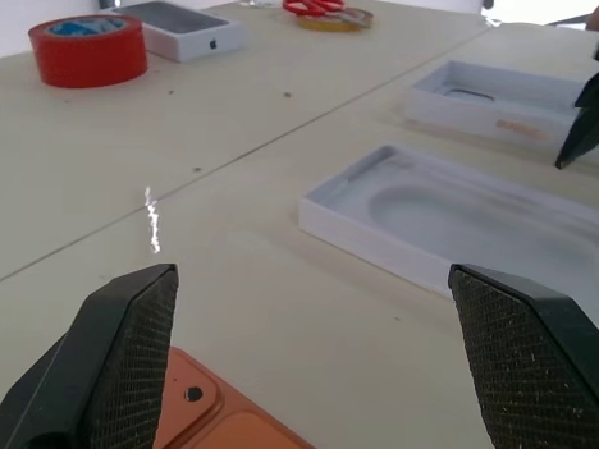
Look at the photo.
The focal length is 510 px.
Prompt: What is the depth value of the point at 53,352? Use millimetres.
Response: Maybe 66 millimetres.

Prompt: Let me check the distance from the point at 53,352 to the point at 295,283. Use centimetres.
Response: My estimate is 18.7 centimetres.

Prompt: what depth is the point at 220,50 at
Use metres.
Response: Its depth is about 0.579 metres.

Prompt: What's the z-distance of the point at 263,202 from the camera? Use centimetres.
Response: Close to 31.2 centimetres.

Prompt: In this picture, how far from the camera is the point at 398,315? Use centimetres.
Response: About 23.2 centimetres from the camera.

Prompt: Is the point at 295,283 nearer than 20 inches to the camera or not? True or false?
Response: true

